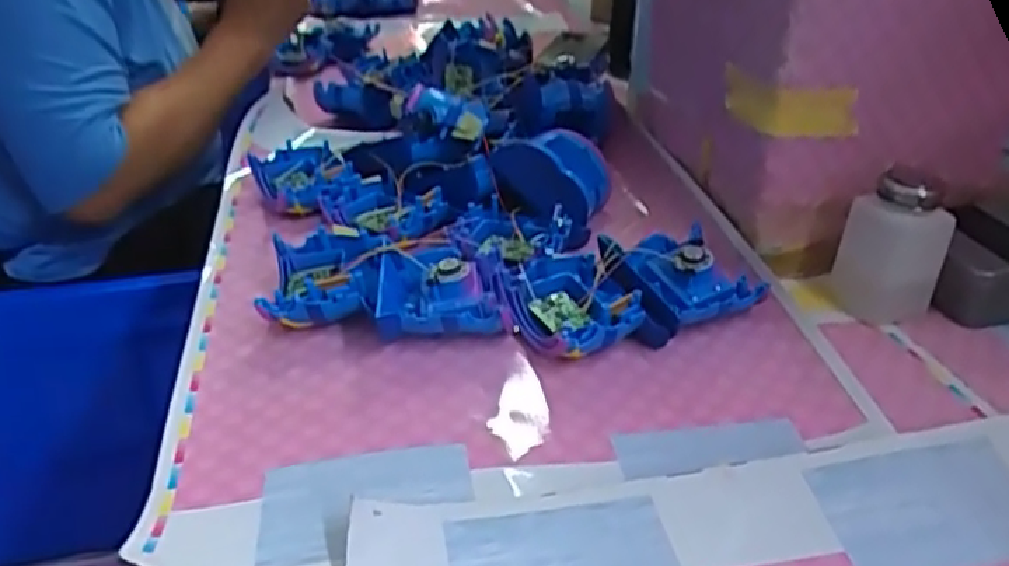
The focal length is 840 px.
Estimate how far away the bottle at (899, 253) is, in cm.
58.5
